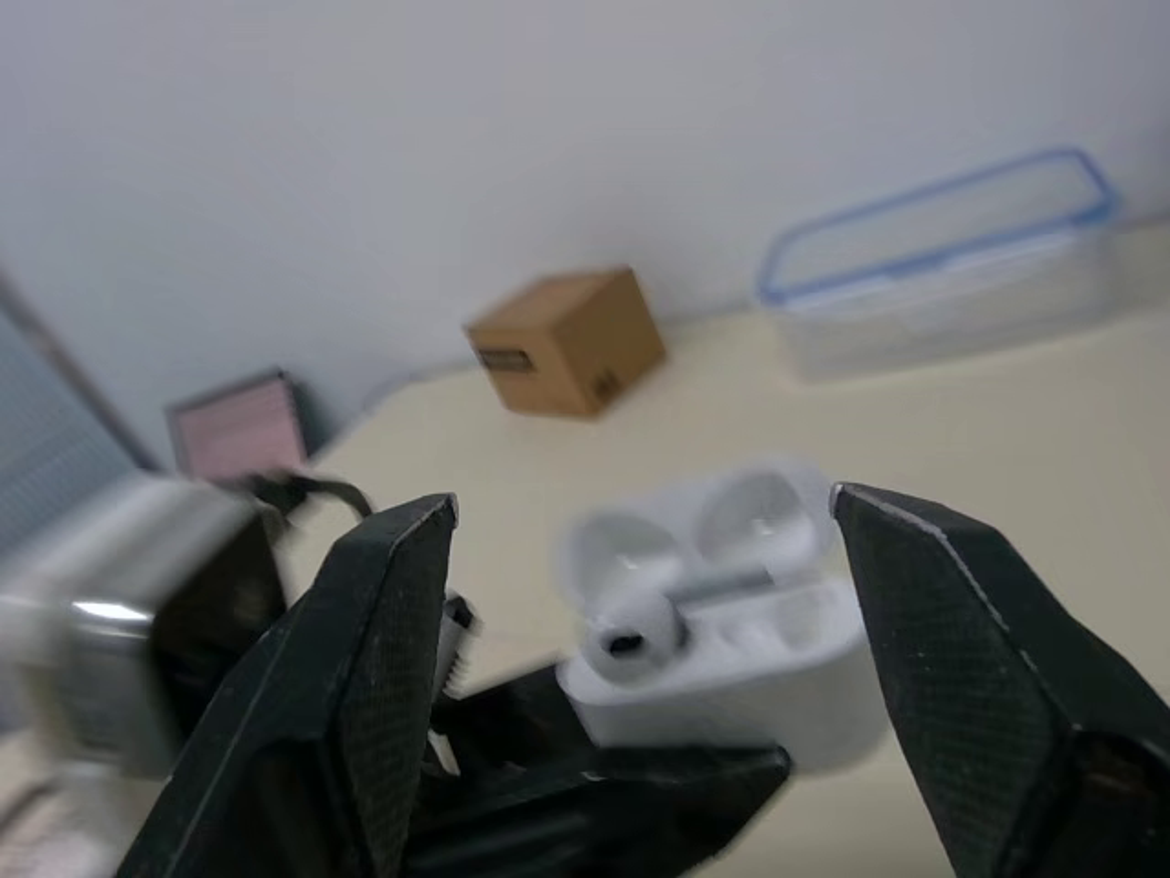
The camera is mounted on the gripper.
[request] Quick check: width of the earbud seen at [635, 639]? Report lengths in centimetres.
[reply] 2.0 centimetres
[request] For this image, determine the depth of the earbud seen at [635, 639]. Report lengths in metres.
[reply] 0.136 metres
